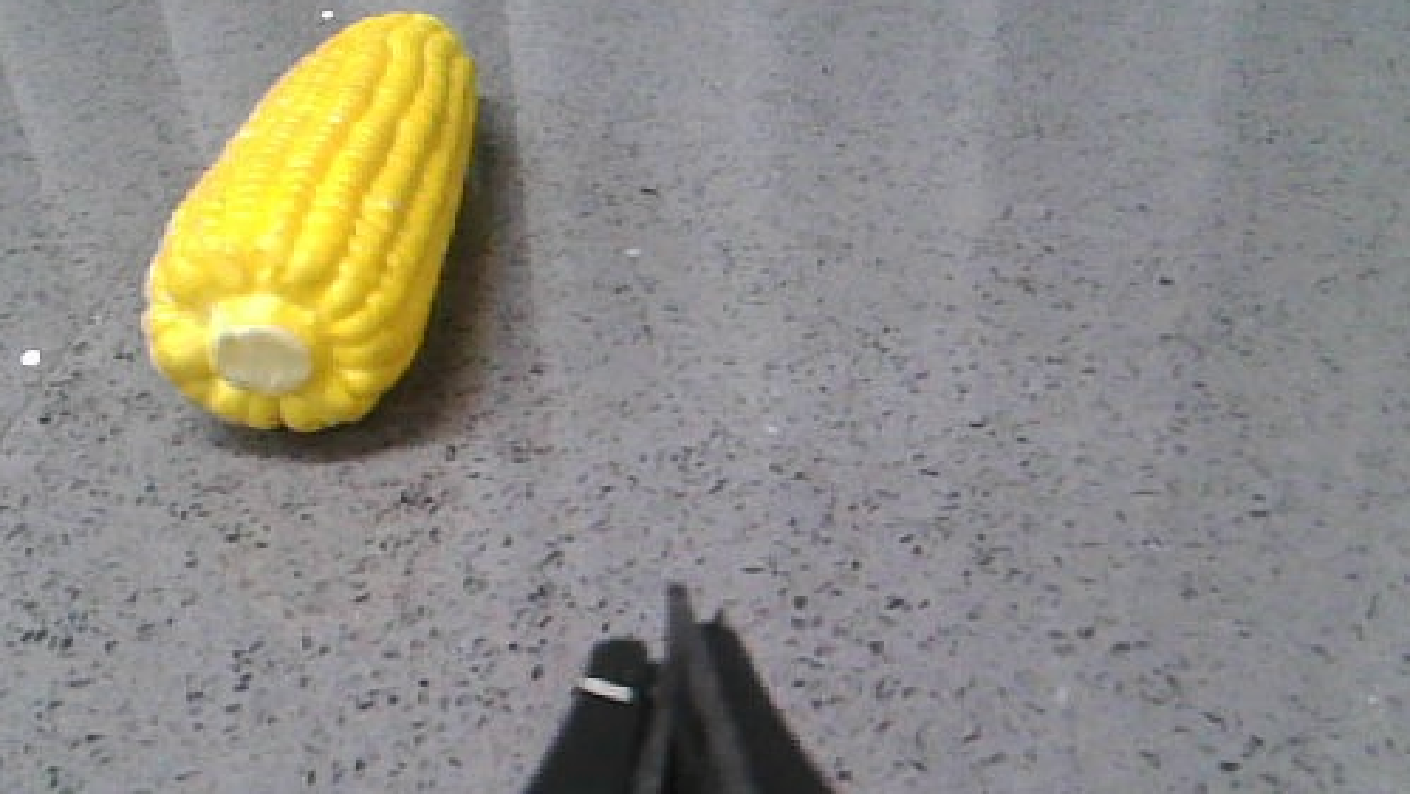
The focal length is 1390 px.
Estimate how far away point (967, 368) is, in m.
0.28
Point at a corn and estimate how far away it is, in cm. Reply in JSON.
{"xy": [295, 272], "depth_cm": 24.0}
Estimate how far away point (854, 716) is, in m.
0.20
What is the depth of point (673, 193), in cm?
35.4
